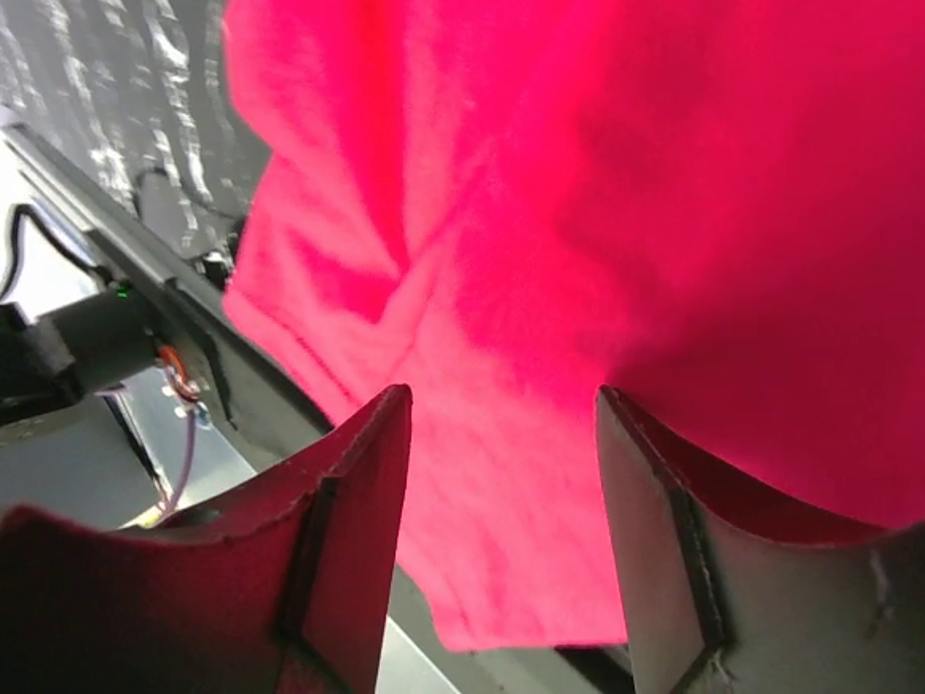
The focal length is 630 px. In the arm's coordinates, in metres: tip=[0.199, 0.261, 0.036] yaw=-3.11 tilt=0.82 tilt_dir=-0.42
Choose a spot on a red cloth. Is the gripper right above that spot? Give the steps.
Red cloth: at (691, 168)
Spot straight below the gripper: (538, 374)
Error right in the image: about 0.029 m
Error up in the image: about 0.058 m
Image right, in the arm's axes = (cos(yaw), sin(yaw)) = (cos(-3.11), sin(-3.11)) = (-1.000, -0.032)
Image up, in the arm's axes = (-sin(yaw), cos(yaw)) = (0.032, -1.000)
Move = error right * image right + error up * image up = 0.029 * (-1.000, -0.032) + 0.058 * (0.032, -1.000) = (-0.027, -0.059) m
New position = tip + move = (0.199, 0.261) + (-0.027, -0.059) = (0.172, 0.202) m
Length of the move = sqrt((-0.027)^2 + (-0.059)^2) = 0.065 m
Lined up (within 0.02 m)? 0.065 >= 0.02, so no
